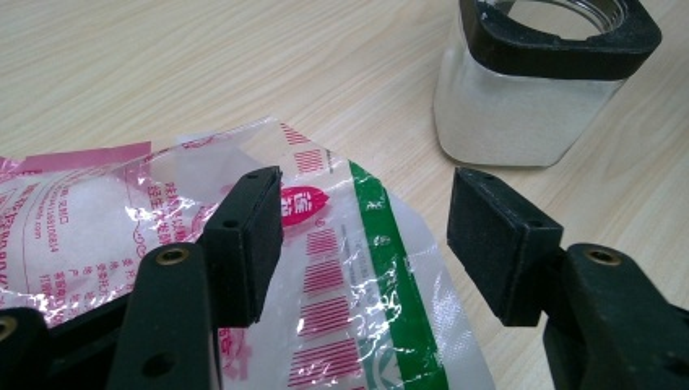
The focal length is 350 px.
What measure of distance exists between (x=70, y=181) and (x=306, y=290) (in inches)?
4.45

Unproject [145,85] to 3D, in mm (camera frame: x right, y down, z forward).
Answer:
(-139, -77, 245)

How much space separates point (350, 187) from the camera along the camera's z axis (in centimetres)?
13.8

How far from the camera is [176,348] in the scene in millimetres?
51

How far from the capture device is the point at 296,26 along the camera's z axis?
285 millimetres

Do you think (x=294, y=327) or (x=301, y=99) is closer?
(x=294, y=327)

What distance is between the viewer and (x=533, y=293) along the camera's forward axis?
0.258 feet

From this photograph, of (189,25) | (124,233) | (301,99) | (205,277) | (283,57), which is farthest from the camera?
(189,25)

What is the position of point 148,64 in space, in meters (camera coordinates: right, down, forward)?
(-0.144, -0.097, 0.258)

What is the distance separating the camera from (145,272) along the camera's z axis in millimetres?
66

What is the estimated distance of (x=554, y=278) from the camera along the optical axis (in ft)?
0.240

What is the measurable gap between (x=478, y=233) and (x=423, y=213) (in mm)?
99

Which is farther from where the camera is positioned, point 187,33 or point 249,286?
point 187,33

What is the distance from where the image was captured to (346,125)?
0.226 meters

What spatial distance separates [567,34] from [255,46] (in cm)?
20.7

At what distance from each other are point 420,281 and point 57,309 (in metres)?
0.133

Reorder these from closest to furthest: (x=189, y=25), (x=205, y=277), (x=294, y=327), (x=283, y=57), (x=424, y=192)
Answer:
(x=205, y=277) → (x=294, y=327) → (x=424, y=192) → (x=283, y=57) → (x=189, y=25)

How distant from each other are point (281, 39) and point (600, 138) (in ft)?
0.770

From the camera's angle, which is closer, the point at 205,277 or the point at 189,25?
the point at 205,277

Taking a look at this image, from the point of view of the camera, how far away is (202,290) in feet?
0.203

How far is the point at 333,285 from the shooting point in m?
0.115

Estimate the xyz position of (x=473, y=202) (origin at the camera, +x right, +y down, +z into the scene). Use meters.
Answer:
(0.035, 0.002, 0.095)

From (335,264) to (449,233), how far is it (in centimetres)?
4.0
